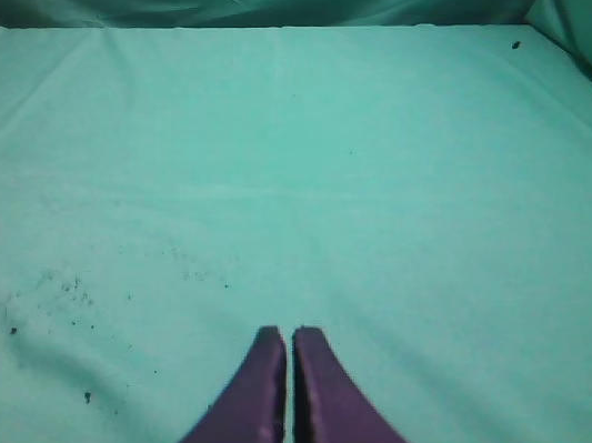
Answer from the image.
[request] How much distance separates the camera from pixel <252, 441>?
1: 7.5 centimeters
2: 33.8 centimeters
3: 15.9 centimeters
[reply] 1
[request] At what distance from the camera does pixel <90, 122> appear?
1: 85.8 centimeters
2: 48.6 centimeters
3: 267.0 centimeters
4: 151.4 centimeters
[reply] 2
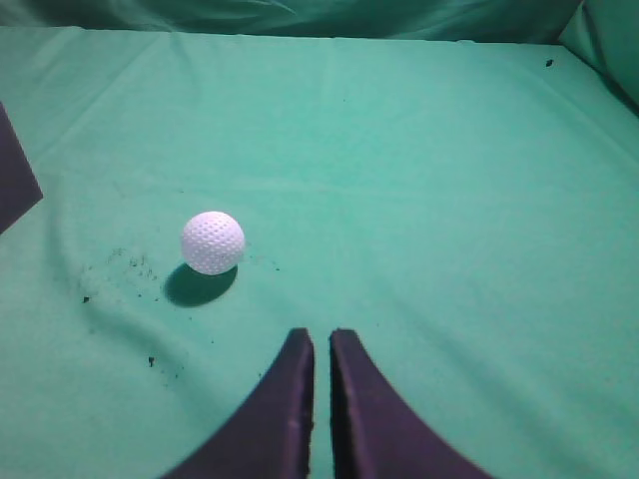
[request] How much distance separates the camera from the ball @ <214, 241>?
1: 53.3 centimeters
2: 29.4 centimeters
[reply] 2
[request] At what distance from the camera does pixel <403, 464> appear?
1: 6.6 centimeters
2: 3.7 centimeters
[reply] 1
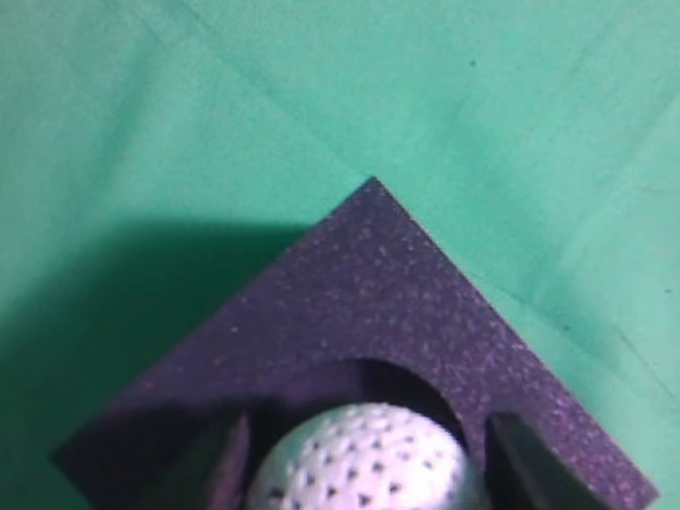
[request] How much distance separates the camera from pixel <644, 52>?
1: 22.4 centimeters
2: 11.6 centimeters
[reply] 1
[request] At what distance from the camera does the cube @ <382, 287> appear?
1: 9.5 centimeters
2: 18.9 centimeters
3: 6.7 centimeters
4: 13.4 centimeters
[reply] 4
